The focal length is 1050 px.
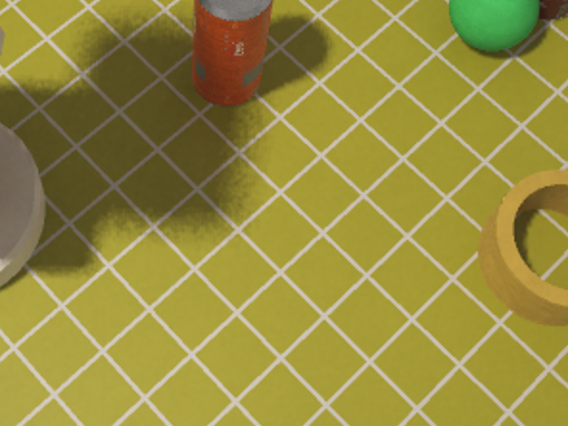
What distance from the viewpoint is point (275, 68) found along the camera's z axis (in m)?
0.812

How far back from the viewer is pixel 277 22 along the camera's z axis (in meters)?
0.826

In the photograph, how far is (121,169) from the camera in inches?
30.29

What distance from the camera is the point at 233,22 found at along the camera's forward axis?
676mm

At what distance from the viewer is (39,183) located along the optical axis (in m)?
0.726

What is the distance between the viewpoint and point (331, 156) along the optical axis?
790mm

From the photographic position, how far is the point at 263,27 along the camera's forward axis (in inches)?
27.69

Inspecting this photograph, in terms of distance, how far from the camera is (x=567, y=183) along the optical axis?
0.747 m
